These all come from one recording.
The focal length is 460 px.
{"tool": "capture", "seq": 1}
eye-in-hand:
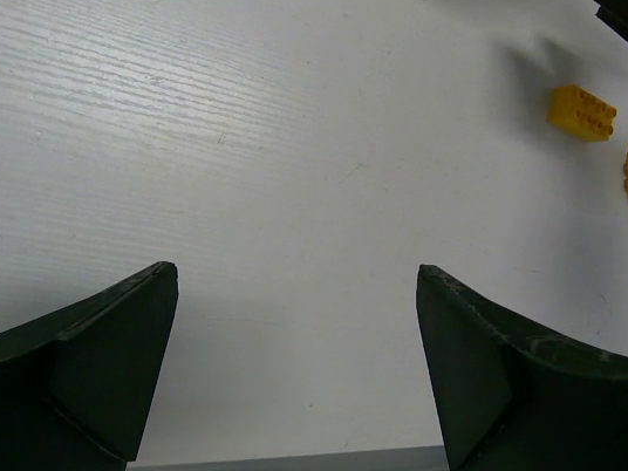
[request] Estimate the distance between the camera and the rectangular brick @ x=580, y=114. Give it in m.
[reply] 0.394
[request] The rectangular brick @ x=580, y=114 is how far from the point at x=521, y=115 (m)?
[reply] 0.054
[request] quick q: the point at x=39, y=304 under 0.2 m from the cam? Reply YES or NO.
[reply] NO
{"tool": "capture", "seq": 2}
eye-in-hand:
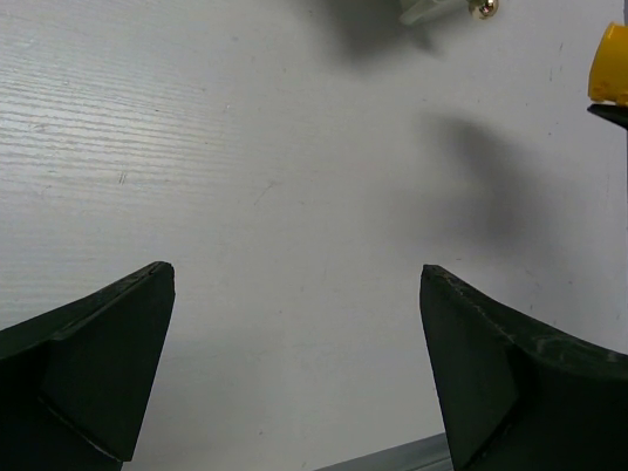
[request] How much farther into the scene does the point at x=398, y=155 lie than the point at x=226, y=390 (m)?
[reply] 0.085
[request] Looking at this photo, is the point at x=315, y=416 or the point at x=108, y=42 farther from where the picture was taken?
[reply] point at x=315, y=416
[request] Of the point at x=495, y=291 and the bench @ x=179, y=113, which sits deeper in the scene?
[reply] point at x=495, y=291
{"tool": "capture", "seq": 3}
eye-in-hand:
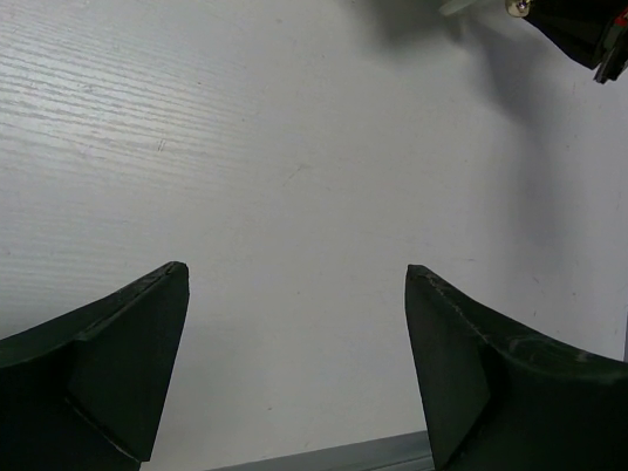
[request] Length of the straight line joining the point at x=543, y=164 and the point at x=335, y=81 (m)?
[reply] 0.284
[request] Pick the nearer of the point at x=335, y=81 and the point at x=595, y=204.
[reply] point at x=335, y=81
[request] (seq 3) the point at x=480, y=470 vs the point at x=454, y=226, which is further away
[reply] point at x=454, y=226
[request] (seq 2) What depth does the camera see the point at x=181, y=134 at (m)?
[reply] 0.287
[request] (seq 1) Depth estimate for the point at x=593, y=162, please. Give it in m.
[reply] 0.439
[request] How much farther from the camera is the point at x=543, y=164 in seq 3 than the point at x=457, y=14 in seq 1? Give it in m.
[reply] 0.150
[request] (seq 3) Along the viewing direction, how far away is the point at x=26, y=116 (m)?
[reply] 0.234
